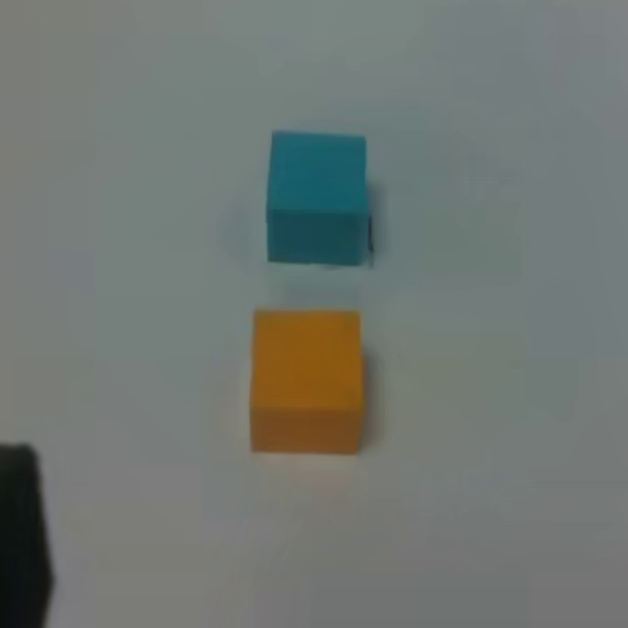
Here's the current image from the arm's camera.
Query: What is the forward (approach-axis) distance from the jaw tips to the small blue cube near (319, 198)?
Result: Estimated 29.0 cm.
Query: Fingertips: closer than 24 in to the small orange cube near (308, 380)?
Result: Yes
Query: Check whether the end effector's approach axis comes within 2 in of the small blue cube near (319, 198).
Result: No
